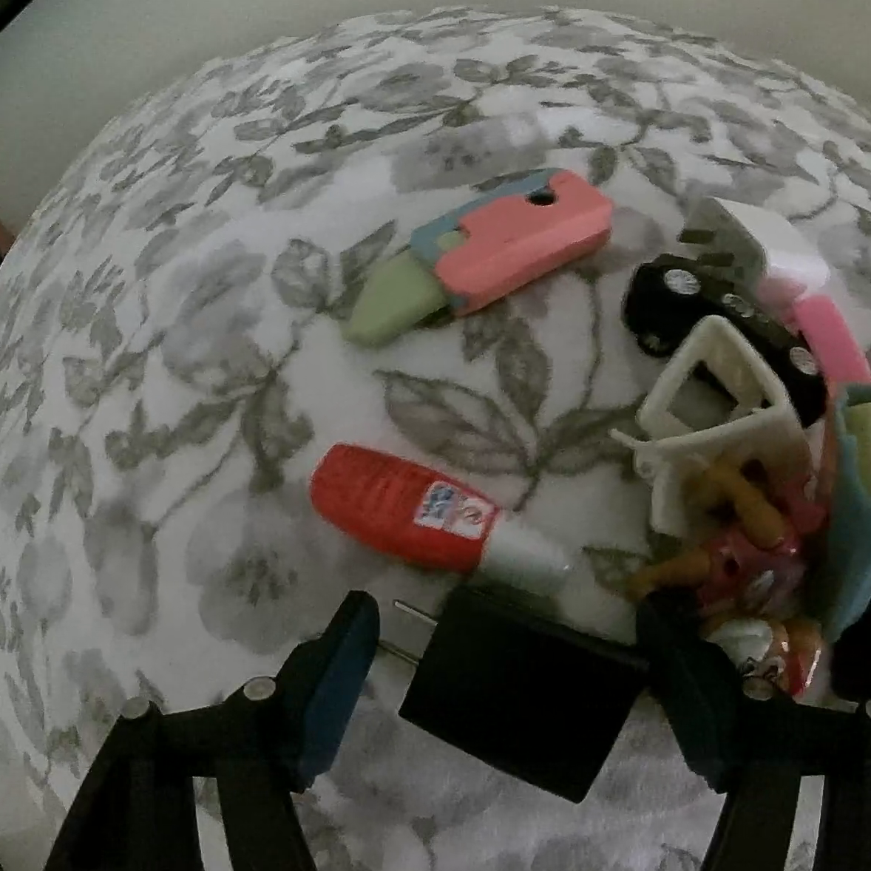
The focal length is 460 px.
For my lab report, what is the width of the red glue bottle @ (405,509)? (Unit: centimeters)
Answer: 2.6 centimeters
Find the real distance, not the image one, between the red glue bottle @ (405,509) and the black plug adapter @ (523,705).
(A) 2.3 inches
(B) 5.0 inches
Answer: (A)
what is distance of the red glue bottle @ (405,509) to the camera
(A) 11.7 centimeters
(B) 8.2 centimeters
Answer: (A)
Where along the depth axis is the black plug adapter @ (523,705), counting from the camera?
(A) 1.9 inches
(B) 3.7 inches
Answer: (B)
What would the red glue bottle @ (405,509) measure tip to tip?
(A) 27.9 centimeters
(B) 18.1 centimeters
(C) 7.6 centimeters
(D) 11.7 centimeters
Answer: (C)
